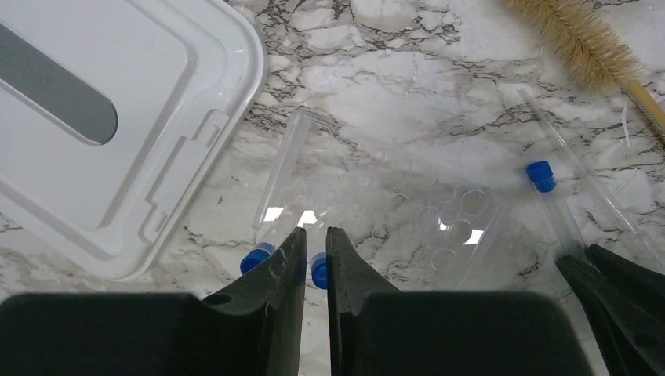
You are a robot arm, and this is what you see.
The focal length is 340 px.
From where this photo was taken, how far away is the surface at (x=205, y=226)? 0.246 m
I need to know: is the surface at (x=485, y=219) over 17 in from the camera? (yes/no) no
